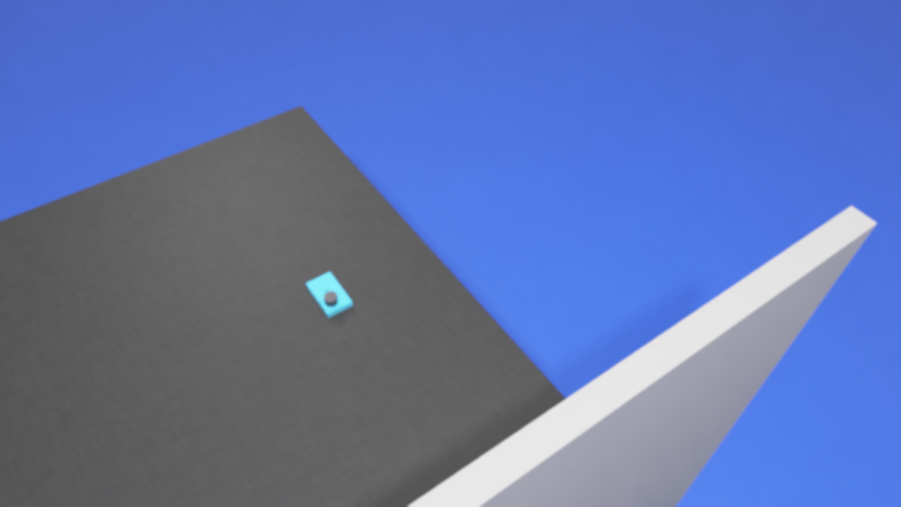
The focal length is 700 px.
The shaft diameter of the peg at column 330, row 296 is 0.021 m.
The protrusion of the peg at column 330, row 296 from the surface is 0.014 m.
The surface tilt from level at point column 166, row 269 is 0 degrees.
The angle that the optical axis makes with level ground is 49 degrees.
